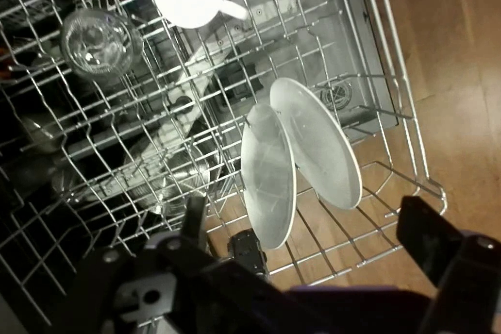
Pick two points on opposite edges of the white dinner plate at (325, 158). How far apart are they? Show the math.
Physical span ≈ 18.8 cm
Edges: (285, 78), (350, 208)
Span in pixels = √((350 - 285)² + (208 - 78)²) = 145 px
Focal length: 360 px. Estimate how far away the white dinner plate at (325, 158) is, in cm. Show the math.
Distance from the camera = focal length × physical span / span in pixels = 360 × 18.8 / 145 = 46.7 cm
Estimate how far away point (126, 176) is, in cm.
59.5
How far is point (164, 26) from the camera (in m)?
0.51
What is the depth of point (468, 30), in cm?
110.0
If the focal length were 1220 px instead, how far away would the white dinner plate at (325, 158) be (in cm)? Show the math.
Distance from the camera = focal length × physical span / span in pixels = 1220 × 18.8 / 145 = 158.2 cm
